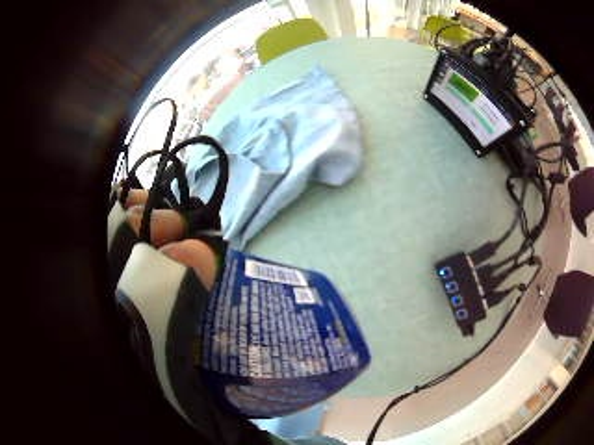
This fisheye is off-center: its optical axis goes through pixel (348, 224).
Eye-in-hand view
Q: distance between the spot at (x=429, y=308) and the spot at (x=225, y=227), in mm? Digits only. 287
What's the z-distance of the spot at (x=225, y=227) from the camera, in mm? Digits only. 165
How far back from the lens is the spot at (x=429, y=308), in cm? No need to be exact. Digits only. 15
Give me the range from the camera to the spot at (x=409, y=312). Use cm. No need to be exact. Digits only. 16
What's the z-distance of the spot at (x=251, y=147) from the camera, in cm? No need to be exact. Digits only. 18
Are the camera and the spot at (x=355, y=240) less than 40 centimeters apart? Yes.
